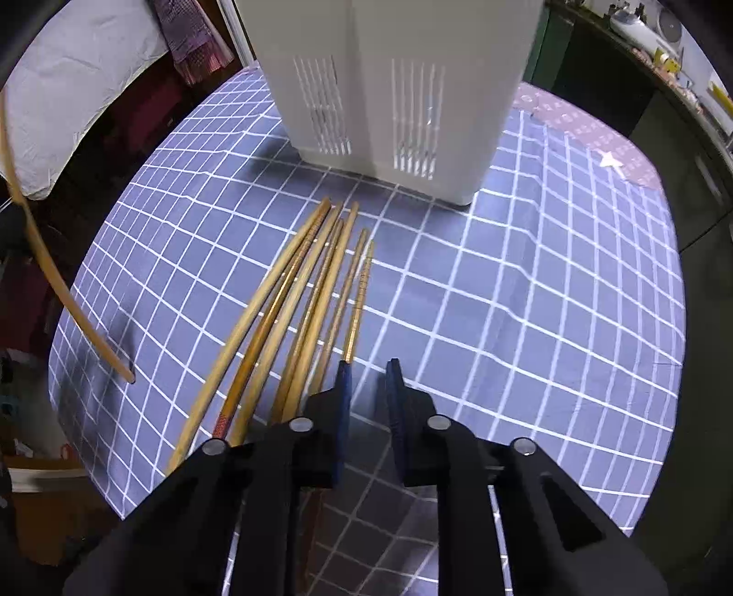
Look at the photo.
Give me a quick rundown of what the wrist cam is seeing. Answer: The gripper is over a table with a blue and white checked cloth. A loose bunch of thin wooden sticks, likely chopsticks, lies on the cloth, with a pale slotted plastic container standing behind them. There's a cluttered counter in the background at upper right.
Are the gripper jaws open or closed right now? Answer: Open
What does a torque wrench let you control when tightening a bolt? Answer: How much torque is applied
Give the depth of the holder located at column 390, row 92 relative to the camera. Give it in inches. No need to be exact. Answer: 4 inches
Using depth, how far is the point at column 524, row 305 from the holder located at column 390, row 92 in inches? No need to be exact. Answer: 5 inches
